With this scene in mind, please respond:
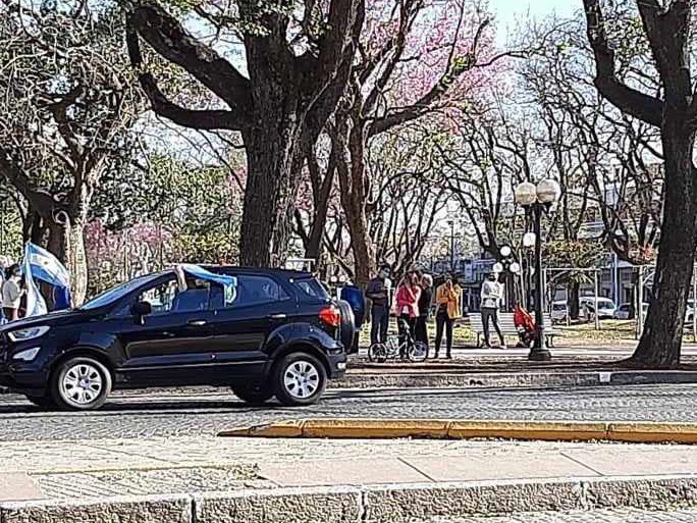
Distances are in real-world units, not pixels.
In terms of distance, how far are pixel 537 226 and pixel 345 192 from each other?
8.38 m

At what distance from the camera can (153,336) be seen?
1453cm

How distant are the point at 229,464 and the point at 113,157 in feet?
79.1

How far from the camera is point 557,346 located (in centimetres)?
3132

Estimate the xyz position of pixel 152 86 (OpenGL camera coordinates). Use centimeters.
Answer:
(-314, 281, -1988)

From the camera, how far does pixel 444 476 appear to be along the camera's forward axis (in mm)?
8636

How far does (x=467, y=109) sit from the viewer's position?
1376 inches

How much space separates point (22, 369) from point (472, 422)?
18.1 feet

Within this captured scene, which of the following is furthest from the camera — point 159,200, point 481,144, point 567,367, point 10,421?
point 481,144

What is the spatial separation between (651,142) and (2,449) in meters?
36.3

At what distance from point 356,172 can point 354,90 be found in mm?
3251

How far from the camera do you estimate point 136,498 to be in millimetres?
7671

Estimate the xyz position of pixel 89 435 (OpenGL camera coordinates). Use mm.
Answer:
(-2472, -1661, -11802)

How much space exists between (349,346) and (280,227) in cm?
357

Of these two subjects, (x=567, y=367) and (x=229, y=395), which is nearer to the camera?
(x=229, y=395)

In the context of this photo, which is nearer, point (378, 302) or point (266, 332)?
point (266, 332)

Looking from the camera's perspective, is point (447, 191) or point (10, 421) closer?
point (10, 421)

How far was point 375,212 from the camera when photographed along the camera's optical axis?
148 ft

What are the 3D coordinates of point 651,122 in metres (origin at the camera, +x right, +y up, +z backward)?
(5.32, 2.43, -21.88)

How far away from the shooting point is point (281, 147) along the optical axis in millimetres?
18980

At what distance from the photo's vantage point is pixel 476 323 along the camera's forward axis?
31409 millimetres

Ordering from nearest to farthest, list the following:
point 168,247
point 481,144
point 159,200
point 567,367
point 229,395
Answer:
1. point 229,395
2. point 567,367
3. point 159,200
4. point 481,144
5. point 168,247

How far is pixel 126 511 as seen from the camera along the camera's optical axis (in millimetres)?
7554
